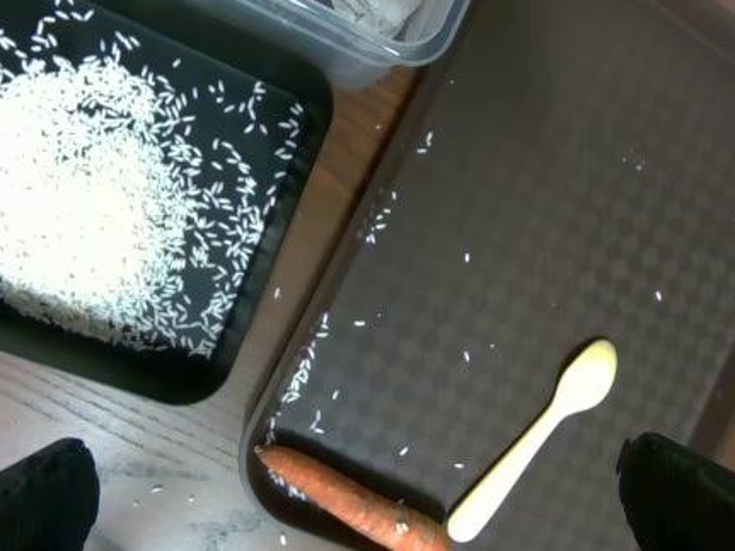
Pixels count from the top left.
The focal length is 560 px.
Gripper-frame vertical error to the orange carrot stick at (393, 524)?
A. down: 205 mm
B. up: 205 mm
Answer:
A
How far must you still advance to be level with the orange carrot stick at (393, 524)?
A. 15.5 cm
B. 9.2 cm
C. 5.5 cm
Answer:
A
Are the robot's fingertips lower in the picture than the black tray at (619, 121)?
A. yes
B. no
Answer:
A
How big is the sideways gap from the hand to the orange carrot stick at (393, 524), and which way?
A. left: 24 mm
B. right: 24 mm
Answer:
B
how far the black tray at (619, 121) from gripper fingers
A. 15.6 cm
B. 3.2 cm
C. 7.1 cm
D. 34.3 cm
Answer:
D
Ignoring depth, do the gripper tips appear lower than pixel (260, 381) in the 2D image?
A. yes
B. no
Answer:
A
